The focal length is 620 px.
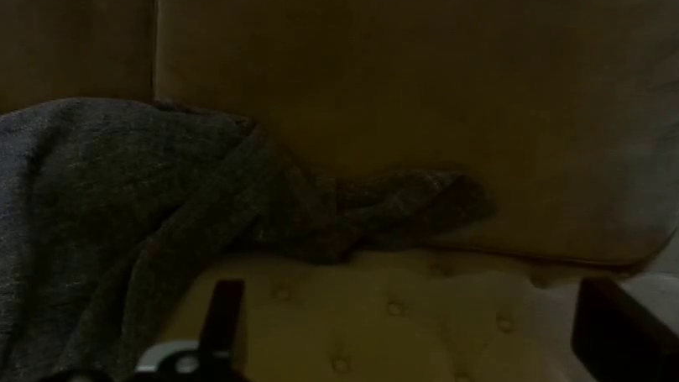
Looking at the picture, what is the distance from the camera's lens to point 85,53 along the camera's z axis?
86.3cm

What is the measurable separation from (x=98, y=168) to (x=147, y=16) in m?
0.23

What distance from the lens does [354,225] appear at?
0.85 metres

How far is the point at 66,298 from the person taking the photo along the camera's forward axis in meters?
0.75

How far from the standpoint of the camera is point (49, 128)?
0.83 metres

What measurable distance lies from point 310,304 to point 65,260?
1.065 ft

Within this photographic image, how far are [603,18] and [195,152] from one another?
536 millimetres

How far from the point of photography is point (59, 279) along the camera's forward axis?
2.483 feet

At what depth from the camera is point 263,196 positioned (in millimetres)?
823

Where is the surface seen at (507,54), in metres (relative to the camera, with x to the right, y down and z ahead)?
(0.206, -0.167, 0.790)

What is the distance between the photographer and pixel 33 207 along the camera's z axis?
773 mm

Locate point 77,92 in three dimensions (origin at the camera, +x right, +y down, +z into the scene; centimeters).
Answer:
(-38.3, -14.4, 88.7)

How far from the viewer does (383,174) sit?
2.862 ft

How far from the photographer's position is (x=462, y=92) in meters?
0.81

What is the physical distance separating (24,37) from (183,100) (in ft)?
0.75

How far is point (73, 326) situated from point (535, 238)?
64.0cm

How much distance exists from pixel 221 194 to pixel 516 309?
1.417 feet

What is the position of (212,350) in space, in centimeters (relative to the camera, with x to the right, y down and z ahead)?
(-2.6, 3.3, 12.3)
